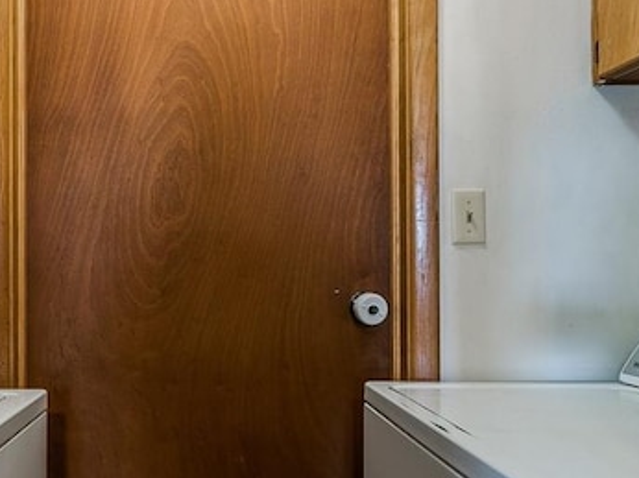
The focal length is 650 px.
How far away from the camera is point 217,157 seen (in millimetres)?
1319

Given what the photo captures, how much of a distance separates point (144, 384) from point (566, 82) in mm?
1041

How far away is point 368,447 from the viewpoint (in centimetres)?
120

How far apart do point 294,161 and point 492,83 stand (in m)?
0.42

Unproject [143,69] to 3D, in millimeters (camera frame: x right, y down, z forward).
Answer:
(-364, -349, 1297)

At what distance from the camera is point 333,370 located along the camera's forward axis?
4.41 feet

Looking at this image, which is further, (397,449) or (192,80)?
(192,80)

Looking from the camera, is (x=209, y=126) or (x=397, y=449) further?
(x=209, y=126)

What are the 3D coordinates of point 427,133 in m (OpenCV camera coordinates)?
(0.21, -0.21, 1.33)

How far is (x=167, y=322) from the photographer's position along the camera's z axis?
1.29 m

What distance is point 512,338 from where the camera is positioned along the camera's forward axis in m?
1.35

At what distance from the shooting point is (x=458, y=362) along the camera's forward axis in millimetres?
1329

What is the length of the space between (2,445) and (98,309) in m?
0.43

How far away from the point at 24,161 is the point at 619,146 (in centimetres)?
119

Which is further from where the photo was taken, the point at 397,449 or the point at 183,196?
the point at 183,196

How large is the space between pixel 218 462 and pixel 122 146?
68cm

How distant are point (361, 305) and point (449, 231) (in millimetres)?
228

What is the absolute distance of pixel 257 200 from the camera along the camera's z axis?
4.37ft

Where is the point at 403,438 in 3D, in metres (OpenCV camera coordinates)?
(0.12, 0.30, 0.99)

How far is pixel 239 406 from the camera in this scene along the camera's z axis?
1.31 meters

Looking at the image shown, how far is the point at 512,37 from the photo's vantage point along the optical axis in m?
1.37
